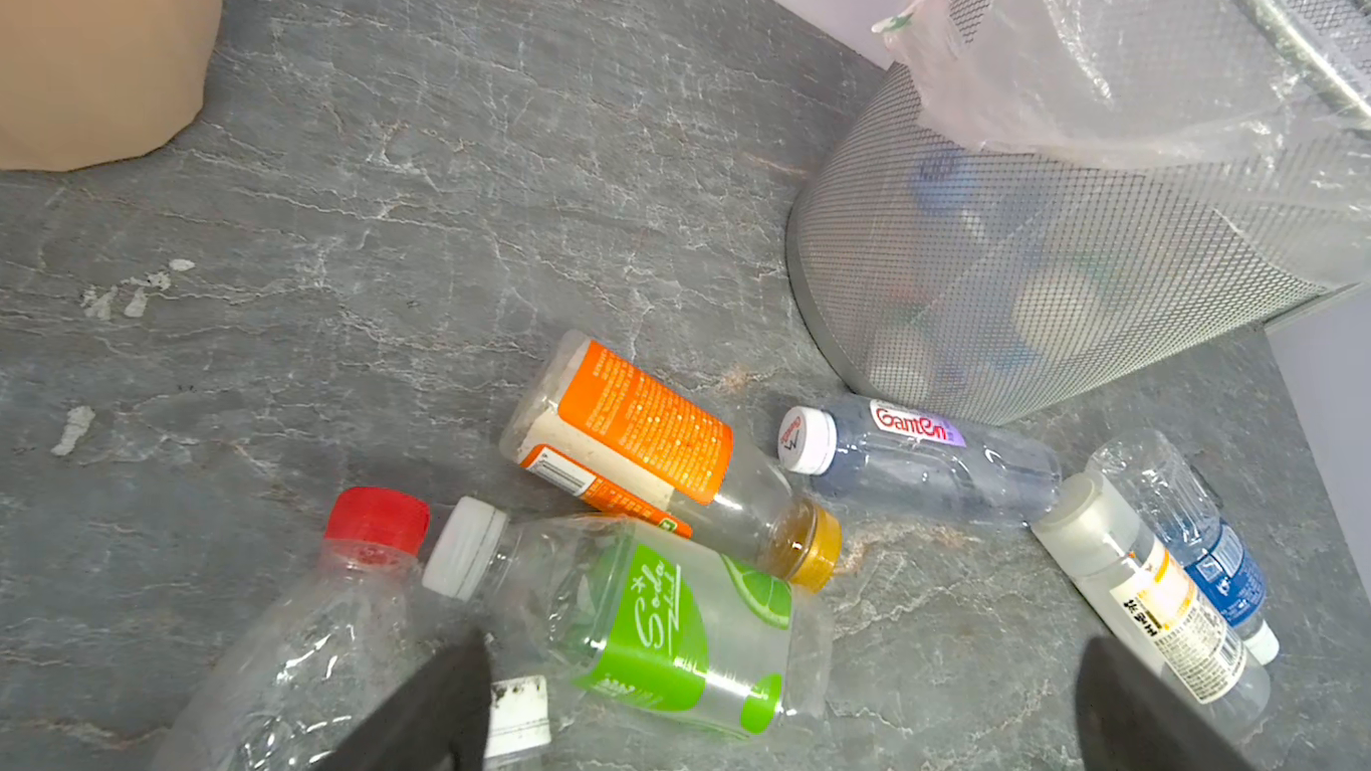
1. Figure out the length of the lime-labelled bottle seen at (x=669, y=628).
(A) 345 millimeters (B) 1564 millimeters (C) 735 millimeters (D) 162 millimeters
(D)
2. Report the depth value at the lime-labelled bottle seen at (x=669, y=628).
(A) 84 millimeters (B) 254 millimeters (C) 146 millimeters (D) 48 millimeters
(B)
